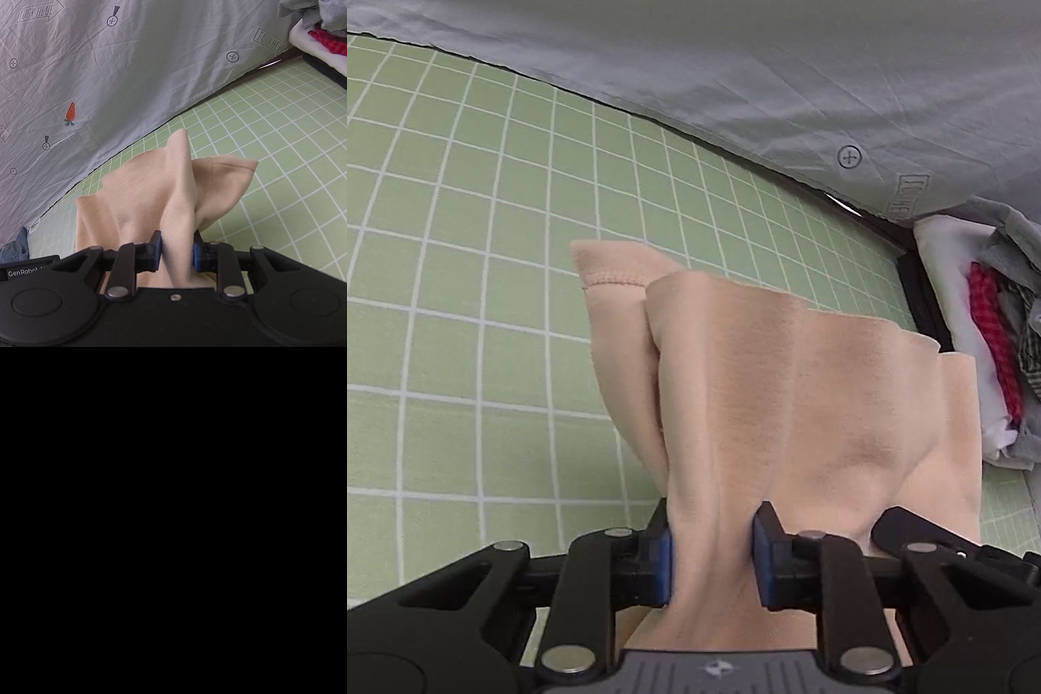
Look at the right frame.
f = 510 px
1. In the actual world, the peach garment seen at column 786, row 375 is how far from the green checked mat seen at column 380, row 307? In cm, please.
around 19.6cm
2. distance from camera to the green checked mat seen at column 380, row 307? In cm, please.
around 21.4cm
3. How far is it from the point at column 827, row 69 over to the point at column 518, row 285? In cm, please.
around 37.1cm
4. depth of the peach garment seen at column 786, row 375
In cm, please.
around 14.5cm
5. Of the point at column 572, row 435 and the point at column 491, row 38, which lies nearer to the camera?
the point at column 572, row 435
